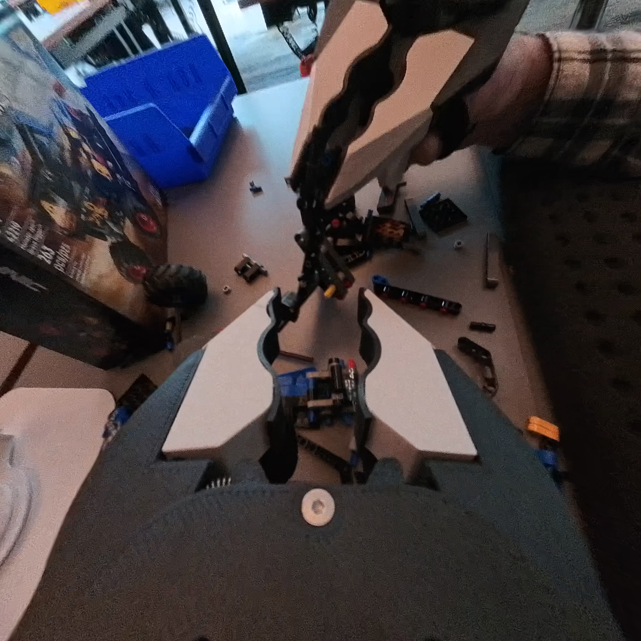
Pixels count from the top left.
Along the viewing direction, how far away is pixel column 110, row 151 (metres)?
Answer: 0.302 m
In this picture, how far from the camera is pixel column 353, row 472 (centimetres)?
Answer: 17.8 cm
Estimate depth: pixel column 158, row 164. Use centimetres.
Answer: 37.8 cm
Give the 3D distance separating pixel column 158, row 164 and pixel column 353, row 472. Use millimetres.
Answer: 452 mm
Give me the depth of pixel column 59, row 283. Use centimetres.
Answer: 18.8 cm
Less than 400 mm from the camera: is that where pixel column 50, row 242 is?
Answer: yes
